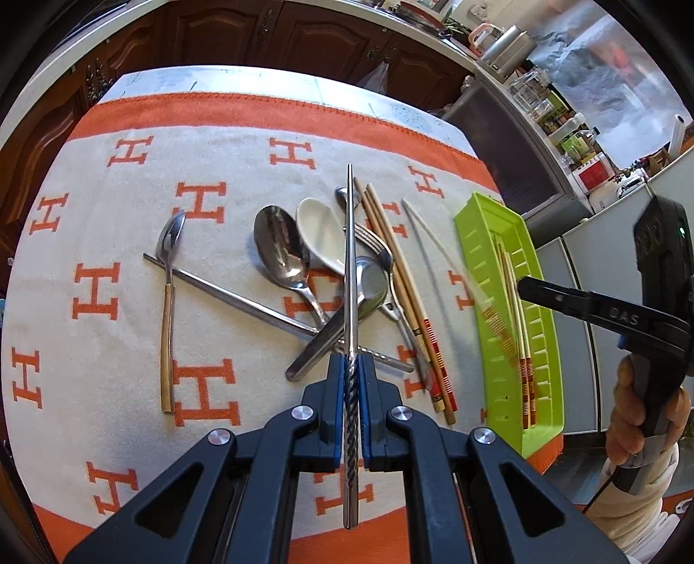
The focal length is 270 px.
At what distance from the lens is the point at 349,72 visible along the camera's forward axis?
691 mm

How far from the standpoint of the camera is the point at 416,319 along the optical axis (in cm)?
23.1

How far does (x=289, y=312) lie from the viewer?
0.192 metres

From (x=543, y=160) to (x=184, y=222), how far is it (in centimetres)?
85.8

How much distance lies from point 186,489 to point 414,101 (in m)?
1.189

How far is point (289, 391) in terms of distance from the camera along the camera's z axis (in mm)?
173

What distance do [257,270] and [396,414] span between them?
0.152 metres

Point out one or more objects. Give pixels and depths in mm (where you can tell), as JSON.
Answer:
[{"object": "cluttered counter", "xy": [541, 100]}, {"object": "wooden-handled spoon", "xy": [167, 303], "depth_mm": 154}, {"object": "steel chopstick", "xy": [349, 260]}, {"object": "tray", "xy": [485, 226], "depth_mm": 257}, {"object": "fork", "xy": [374, 242], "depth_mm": 240}]

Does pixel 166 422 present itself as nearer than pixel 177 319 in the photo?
Yes

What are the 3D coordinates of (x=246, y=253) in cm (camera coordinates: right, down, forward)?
(-7.5, -3.2, 19.3)

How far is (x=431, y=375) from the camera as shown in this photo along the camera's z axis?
21.3cm

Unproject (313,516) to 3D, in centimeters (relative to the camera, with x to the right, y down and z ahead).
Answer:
(-2.3, 16.2, 14.4)

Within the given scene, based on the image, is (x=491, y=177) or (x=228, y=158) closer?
(x=228, y=158)

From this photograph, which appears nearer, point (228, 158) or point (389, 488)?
point (389, 488)

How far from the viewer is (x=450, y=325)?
250 millimetres

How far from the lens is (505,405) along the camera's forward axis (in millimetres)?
213

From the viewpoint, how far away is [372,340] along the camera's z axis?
0.211m

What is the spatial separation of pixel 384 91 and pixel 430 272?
88.1 cm
